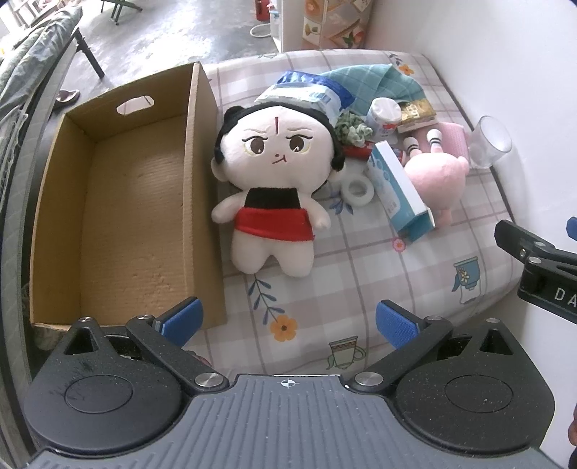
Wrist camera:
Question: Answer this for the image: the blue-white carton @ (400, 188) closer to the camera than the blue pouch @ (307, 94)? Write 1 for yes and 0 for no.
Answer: 1

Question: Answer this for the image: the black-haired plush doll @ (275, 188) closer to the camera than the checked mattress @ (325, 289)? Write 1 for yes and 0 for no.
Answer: 1

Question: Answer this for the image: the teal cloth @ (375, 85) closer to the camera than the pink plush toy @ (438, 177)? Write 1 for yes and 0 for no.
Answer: 0

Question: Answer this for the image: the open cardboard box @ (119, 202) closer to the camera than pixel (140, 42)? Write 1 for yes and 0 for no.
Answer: 1

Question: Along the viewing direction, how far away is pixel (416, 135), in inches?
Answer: Maybe 15 in.

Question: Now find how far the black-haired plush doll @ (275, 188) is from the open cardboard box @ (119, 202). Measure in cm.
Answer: They're about 28 cm apart.

